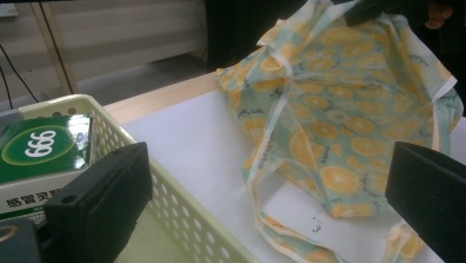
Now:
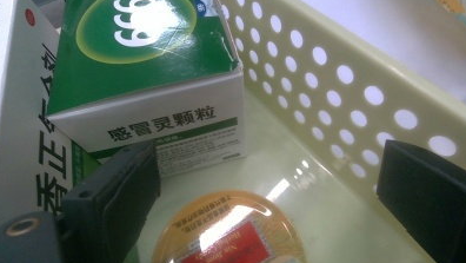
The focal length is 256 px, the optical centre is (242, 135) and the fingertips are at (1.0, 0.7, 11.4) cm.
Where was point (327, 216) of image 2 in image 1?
[151, 256]
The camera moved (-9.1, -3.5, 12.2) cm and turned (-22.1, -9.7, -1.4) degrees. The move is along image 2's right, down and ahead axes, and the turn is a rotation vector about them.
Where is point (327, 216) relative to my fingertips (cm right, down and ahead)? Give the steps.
Same point in image 1: (151, 256)
Lens distortion: small
With the camera's turn undone = (151, 256) rotated by (22.1, 9.7, 1.4) degrees = (202, 145)
Parallax in x = 202 − 327 = -125 px
Pixels from centre = 202 − 242 = -40 px
Depth = (focal length × move right − pixels from centre × move ahead) / parallax = (256 × (-9.1) − (-40) × 12.2) / (-125) = (-2329.6 − (-488)) / (-125) = -1841.6 / (-125) = 14.7 cm
Right of the camera = (x − centre x) × depth / focal length = (327 − 242) × 14.7 / 256 = 4.9 cm
Down from the camera = (y − centre y) × depth / focal length = (216 − 135) × 14.7 / 256 = 4.7 cm
From the fingertips = (right, down, depth) − fingertips = (4.9, 4.7, 14.7) − (1.0, 0.7, 11.4) = (3.9, 4.0, 3.3) cm
Would closing now pinch that exact spot? no
